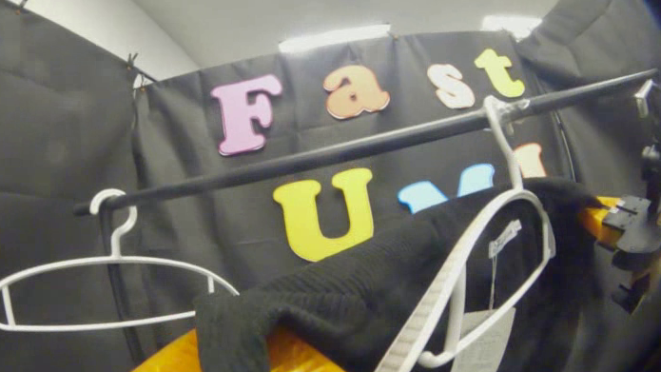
[INFO] farther target (the surface at 163,177, the surface at 107,303): The surface at 163,177.
[INFO] the surface at 215,106 to the surface at 205,241 dist: 642 millimeters.
[INFO] closer to viewer the surface at 14,204 vs the surface at 215,106: The surface at 14,204.
[INFO] the surface at 121,143 camera depth: 1009 millimeters.
[INFO] distance camera to the surface at 11,23: 457 millimeters.
[INFO] the surface at 205,241 camera range: 985 millimeters.
